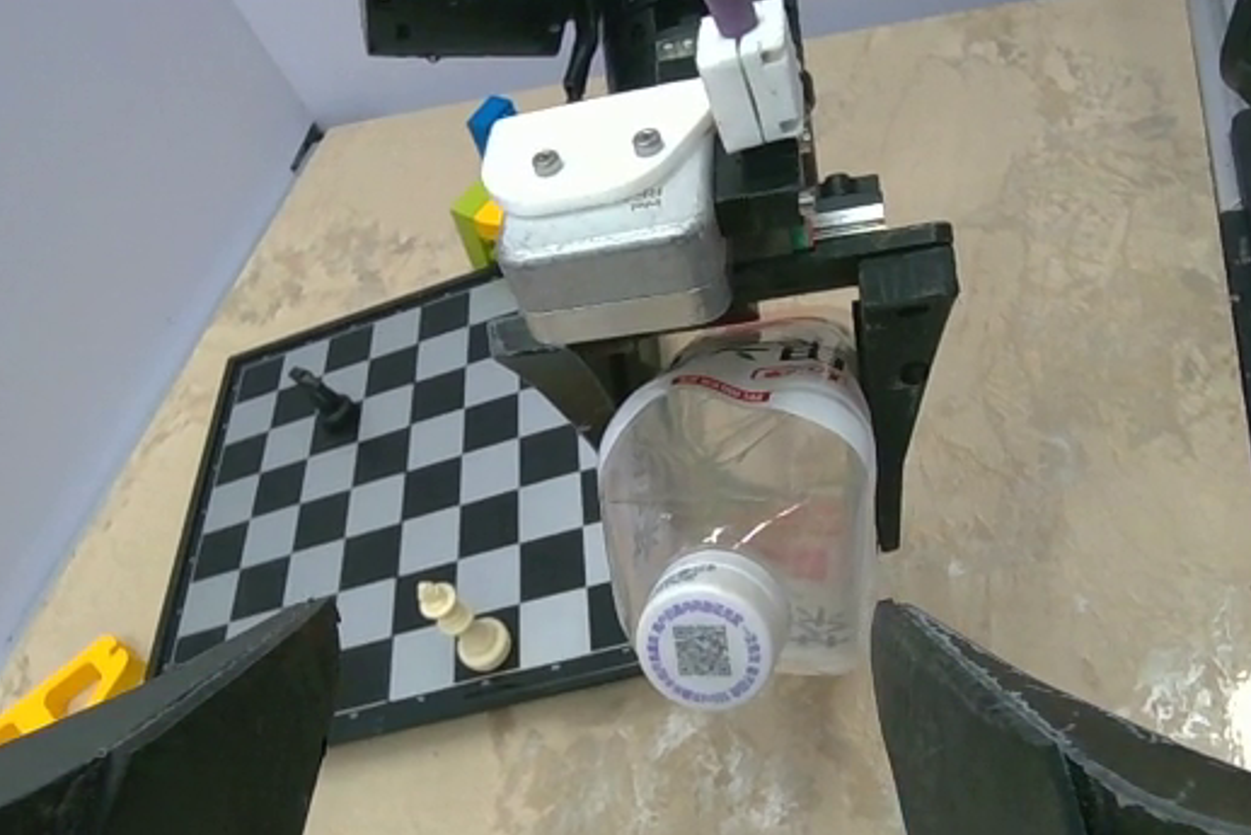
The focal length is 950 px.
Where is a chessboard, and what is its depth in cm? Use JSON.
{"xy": [458, 480], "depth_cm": 52.8}
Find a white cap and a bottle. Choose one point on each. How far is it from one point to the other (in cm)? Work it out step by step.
White cap: at (712, 630), depth ≈ 19.2 cm
Bottle: at (739, 461), depth ≈ 23.2 cm
Difference in the image plane ≈ 3.6 cm
Depth difference = 23.2 - 19.2 = 4.0 cm
Straight-line distance = sqrt(difference in the image plane^2 + depth difference^2) = sqrt(3.6^2 + 4.0^2) = 5.4 cm
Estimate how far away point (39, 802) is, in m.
0.077
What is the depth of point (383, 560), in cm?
51.2
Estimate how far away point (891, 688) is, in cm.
13.8
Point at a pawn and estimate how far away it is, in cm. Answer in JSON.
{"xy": [480, 635], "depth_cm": 44.1}
